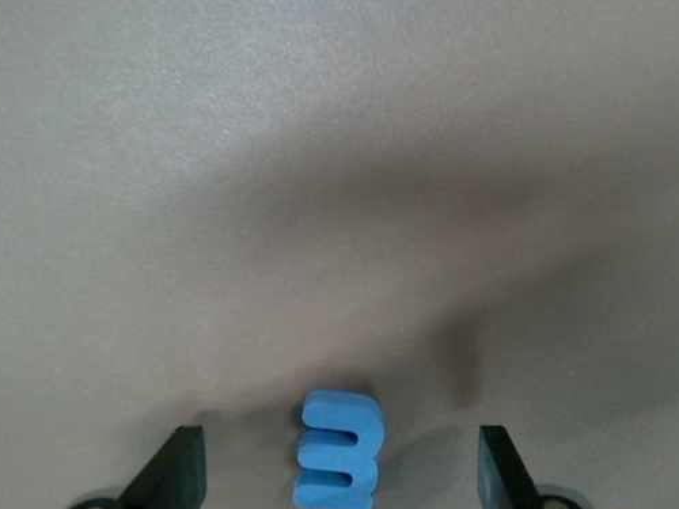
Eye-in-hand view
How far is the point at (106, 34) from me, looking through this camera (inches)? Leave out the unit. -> 5.4
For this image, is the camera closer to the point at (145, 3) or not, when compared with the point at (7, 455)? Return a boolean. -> true
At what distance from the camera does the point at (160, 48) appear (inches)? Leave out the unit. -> 5.4
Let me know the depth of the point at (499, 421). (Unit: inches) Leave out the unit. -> 6.3
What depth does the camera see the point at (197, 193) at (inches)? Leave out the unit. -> 5.8
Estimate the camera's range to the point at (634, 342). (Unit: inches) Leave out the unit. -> 6.0
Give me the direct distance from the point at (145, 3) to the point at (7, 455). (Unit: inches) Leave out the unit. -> 5.5
